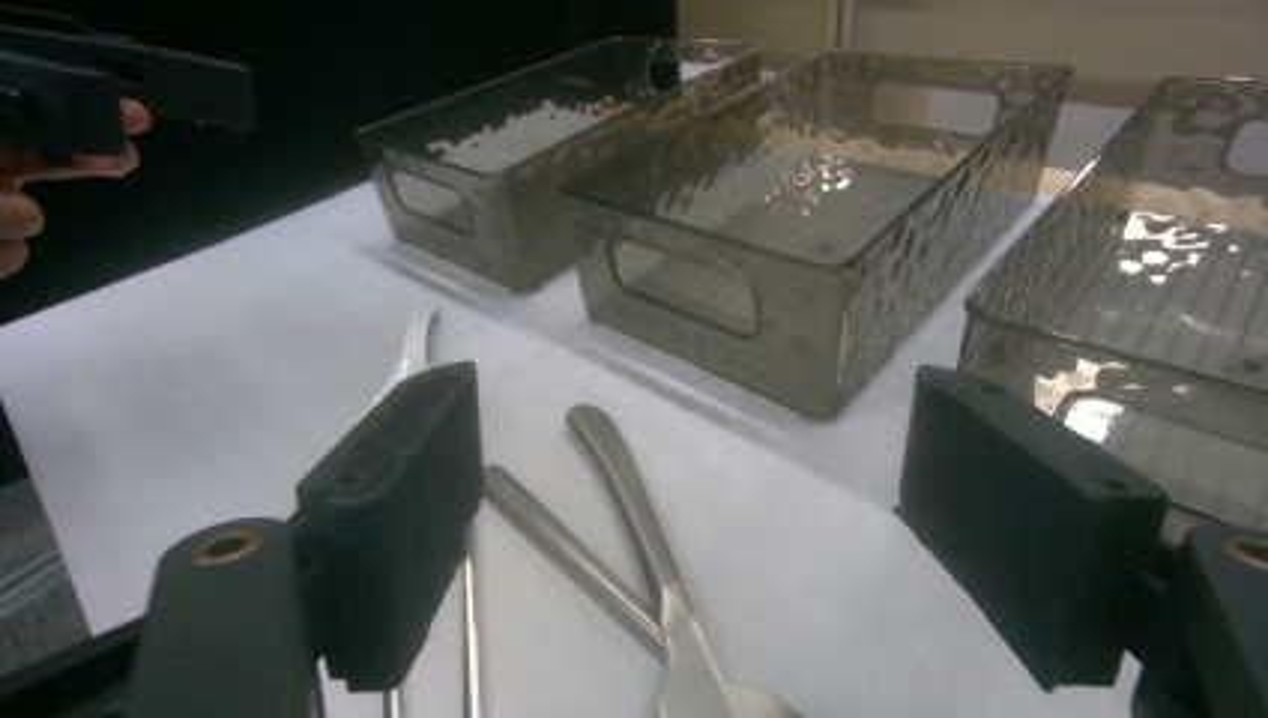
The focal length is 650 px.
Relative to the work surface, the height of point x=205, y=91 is 5.7 in.
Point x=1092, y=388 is 2.6 in above the work surface.
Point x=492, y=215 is 2.0 in above the work surface.
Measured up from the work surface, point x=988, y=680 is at 0.0 in.
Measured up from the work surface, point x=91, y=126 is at 6.1 in.
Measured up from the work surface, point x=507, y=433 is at 0.0 in.
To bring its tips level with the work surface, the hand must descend 4.9 in.
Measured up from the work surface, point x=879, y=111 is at 1.5 in.
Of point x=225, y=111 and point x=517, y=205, point x=225, y=111 is higher.
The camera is 7.8 in above the work surface.
